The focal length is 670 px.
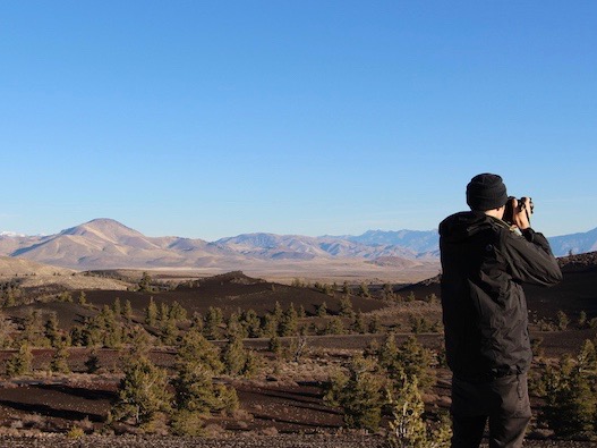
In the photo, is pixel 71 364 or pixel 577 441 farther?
pixel 71 364

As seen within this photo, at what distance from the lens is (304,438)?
27184 mm

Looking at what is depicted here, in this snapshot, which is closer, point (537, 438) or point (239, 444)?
point (239, 444)

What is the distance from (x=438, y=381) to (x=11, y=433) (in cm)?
3525

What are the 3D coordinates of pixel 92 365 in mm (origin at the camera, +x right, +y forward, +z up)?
(-16858, 53873, -11580)

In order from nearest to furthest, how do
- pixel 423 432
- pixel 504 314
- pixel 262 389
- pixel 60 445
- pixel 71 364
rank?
pixel 504 314
pixel 423 432
pixel 60 445
pixel 262 389
pixel 71 364

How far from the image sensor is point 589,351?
58866 millimetres

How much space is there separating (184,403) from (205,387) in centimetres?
147

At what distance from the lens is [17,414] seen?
34808 millimetres

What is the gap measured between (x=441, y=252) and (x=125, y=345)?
70618 millimetres

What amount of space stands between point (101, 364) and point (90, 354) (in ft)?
13.1

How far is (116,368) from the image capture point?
55.4 metres

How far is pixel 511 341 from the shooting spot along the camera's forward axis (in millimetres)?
4450

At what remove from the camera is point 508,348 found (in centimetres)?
444

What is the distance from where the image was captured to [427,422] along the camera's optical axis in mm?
36476

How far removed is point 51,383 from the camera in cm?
4462

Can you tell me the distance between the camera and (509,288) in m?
4.48

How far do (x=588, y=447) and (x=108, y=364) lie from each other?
40.8 m

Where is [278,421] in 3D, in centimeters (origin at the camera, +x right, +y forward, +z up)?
(-113, 3661, -1084)

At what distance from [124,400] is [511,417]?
31.0 m

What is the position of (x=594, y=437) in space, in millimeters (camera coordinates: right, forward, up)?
(14299, 32810, -10312)

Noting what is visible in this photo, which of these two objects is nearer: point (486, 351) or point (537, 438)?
point (486, 351)

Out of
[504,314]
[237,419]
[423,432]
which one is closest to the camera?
[504,314]
